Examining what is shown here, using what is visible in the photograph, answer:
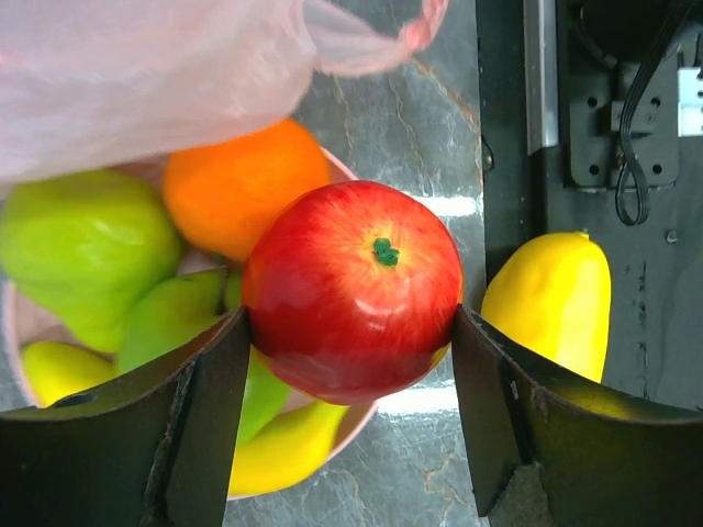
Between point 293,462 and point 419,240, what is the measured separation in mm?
130

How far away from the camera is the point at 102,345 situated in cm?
18.7

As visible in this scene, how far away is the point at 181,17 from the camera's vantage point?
0.391 ft

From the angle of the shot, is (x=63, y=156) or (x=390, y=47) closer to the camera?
(x=63, y=156)

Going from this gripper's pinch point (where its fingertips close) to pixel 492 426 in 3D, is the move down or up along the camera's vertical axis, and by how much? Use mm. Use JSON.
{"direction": "down", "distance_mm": 21}

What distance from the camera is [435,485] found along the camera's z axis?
0.844 ft

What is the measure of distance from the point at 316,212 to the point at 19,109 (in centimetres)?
8.2

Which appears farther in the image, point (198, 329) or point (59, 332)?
point (59, 332)

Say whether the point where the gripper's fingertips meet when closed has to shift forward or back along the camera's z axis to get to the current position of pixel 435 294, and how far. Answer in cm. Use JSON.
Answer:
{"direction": "back", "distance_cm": 1.9}

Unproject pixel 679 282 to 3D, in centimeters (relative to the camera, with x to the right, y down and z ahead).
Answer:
(20.0, 1.1, 26.4)

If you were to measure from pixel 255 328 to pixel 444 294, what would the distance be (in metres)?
0.061

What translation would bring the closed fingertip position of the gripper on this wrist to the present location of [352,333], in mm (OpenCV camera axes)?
(0, 1, -27)

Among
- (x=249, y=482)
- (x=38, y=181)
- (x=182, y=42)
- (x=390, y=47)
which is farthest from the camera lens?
(x=390, y=47)

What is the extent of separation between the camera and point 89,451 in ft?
0.186

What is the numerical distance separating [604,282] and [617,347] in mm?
71

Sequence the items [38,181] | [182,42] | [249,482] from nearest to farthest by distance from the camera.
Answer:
[182,42]
[38,181]
[249,482]

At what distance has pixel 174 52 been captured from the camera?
0.118 m

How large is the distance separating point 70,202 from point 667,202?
317 mm

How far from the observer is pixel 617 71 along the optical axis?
0.249 m

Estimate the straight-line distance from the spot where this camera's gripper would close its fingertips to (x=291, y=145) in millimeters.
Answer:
77

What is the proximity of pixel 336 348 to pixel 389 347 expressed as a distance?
0.60 inches

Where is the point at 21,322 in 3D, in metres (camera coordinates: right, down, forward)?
(-0.160, 0.027, 0.202)

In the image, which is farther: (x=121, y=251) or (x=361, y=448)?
(x=361, y=448)

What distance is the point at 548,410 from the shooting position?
7.5 cm

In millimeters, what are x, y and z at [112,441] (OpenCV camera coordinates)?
(-36, 26, 62)

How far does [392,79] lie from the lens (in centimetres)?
25.3

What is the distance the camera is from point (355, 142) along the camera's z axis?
0.252m
